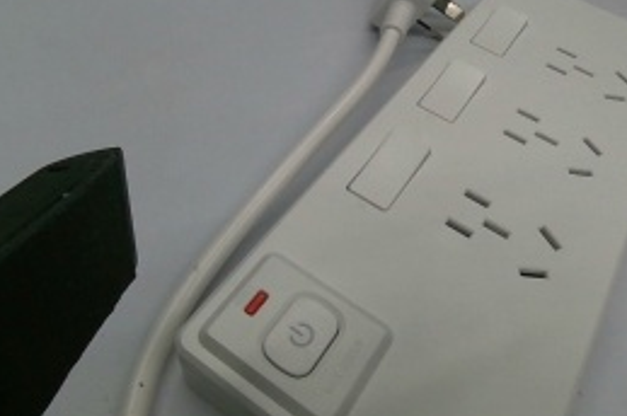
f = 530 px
**Question:** I'd like the distance from the camera to the rectangular button at (381, 180).
**Answer:** 15.9cm.

**Question:** At what distance from the camera does the white power strip at (390, 334) appear?
**Answer:** 13.0cm.

**Question:** I'm wondering whether the rectangular button at (381, 180) is less wide than 3.2cm.
**Answer:** Yes.

